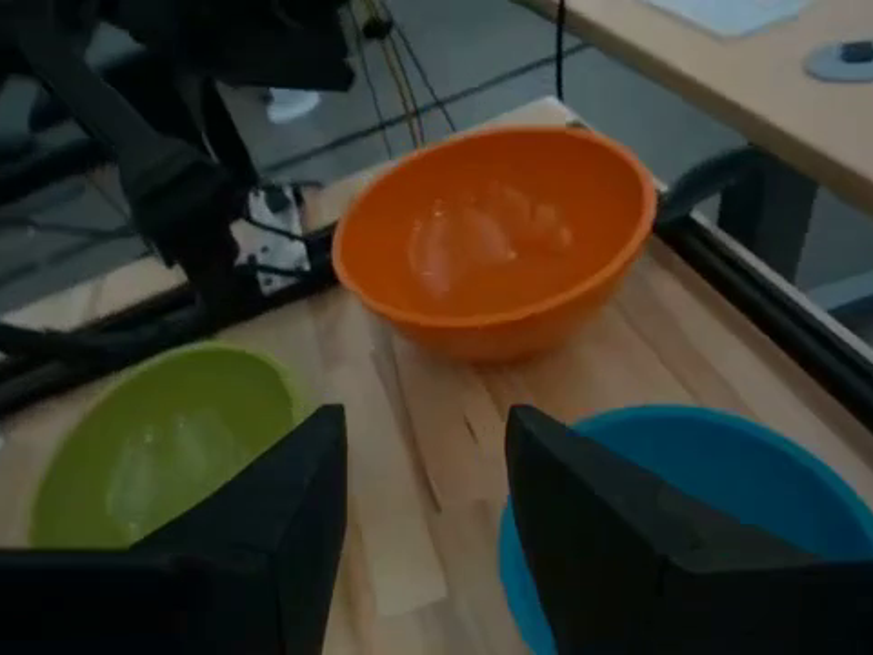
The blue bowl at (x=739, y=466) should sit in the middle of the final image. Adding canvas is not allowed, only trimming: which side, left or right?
Left

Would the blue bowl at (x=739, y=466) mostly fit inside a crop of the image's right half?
Yes

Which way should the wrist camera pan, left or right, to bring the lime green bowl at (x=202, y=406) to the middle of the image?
Left

